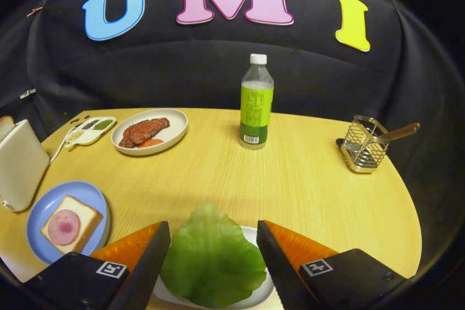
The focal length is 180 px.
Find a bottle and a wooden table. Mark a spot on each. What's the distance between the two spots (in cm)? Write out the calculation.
Bottle: pixel (256, 102), depth ~ 30.4 cm
Wooden table: pixel (300, 180), depth ~ 30.3 cm
Difference in the image plane ~ 17.8 cm
Depth difference = 30.4 - 30.3 = 0.1 cm
Total distance = sqrt(difference in the image plane**2 + depth difference**2) = sqrt(17.8**2 + 0.1**2) = 17.8 cm
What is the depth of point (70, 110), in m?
0.731
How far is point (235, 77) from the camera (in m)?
0.540
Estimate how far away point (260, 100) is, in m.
0.299
